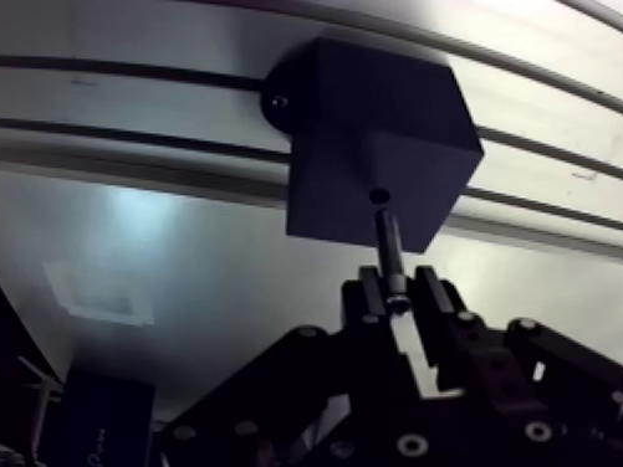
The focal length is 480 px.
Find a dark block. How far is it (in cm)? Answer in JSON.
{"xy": [372, 123], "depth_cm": 18.9}
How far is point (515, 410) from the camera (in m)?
0.087
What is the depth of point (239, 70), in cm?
23.9
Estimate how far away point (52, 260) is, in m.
0.359
